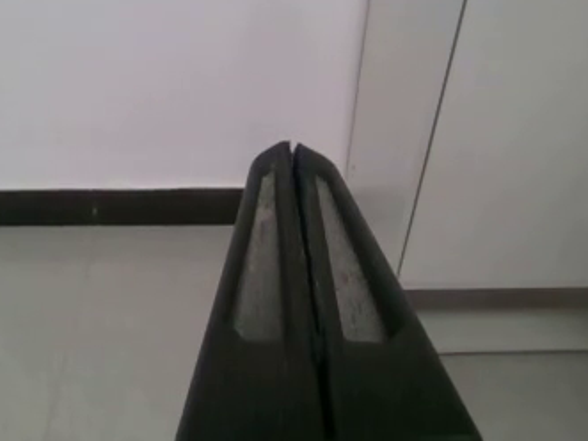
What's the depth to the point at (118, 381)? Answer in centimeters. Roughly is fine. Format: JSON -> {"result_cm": 62}
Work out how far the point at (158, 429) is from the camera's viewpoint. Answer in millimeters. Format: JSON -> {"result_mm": 583}
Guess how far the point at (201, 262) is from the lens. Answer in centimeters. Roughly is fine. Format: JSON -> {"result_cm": 73}
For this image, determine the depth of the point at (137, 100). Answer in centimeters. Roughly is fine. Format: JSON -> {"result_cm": 66}
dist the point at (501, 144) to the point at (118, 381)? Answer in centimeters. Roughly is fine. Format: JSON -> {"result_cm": 45}
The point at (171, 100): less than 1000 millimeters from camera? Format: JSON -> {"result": true}
